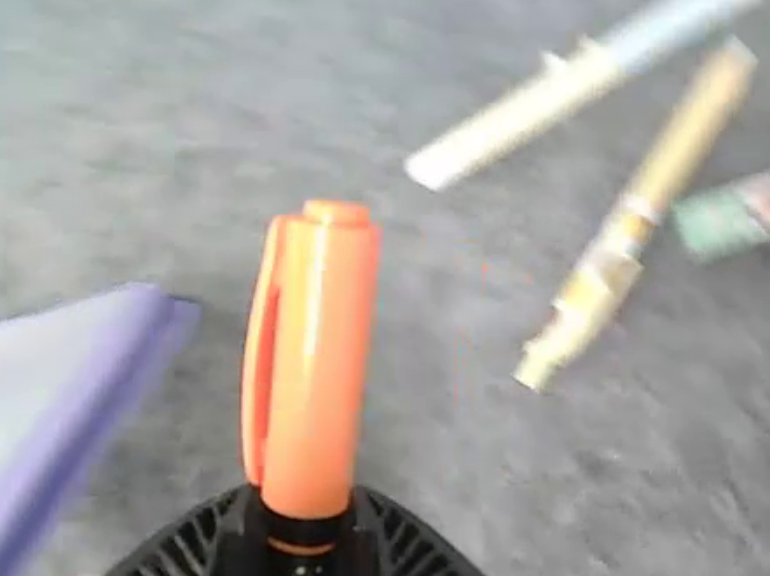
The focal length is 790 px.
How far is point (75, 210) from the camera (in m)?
0.35
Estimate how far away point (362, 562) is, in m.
0.12
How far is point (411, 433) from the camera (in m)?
0.30
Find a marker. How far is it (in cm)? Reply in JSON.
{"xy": [599, 281], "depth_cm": 28.9}
